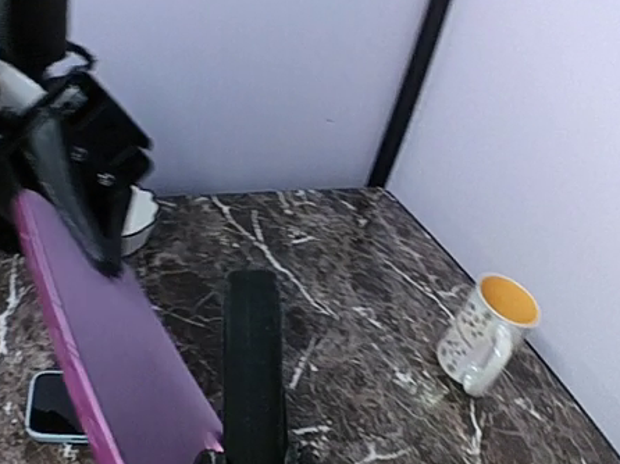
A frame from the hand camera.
[request] camera distance: the spot at 494,174 less than the spot at 282,407?
[reply] No
[request] Tell me: the spot at 86,156 or the spot at 541,398, which is nearer the camera?
[reply] The spot at 86,156
[request] What is the depth value of the spot at 268,391?
[reply] 8.9 cm
[request] which is nearer, the spot at 243,450 or the spot at 553,271
[reply] The spot at 243,450
